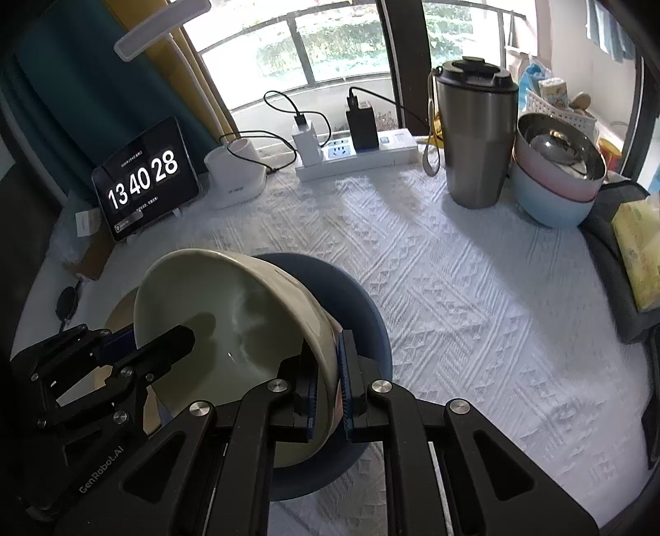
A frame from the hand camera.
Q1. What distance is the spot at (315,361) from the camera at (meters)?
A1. 0.091 m

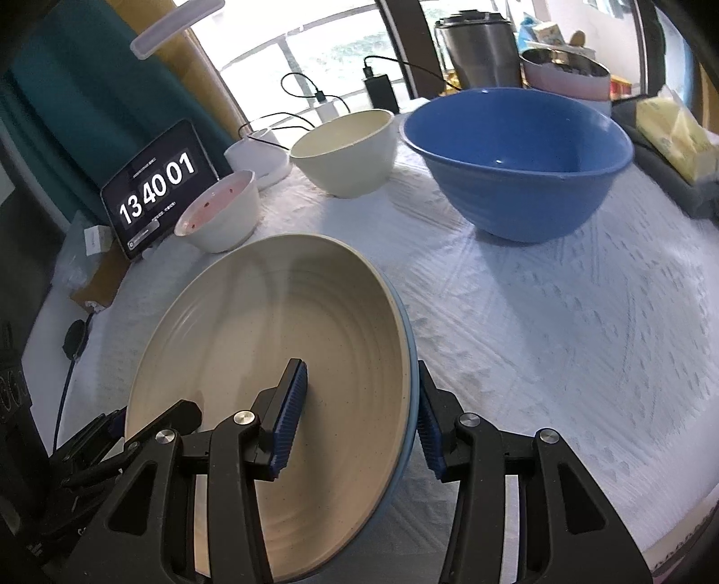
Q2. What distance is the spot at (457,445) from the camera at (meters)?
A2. 0.069 m

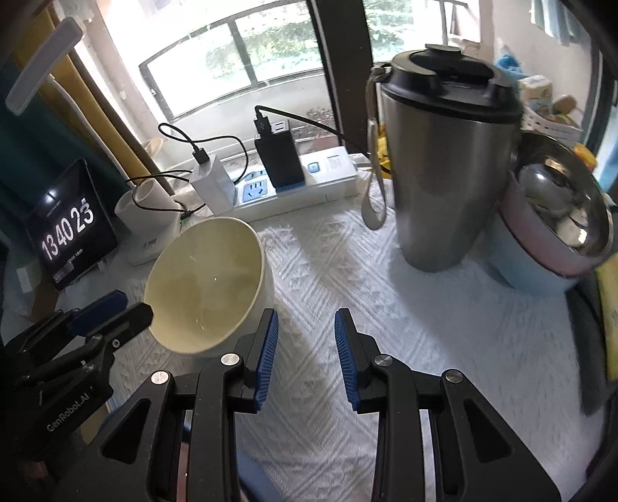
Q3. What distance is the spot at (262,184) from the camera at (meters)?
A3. 0.269 m

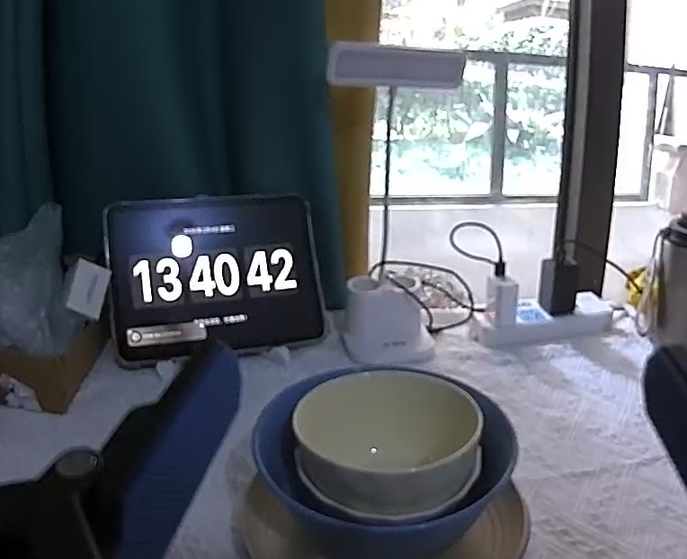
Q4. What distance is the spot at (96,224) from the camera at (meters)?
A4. 0.649 m

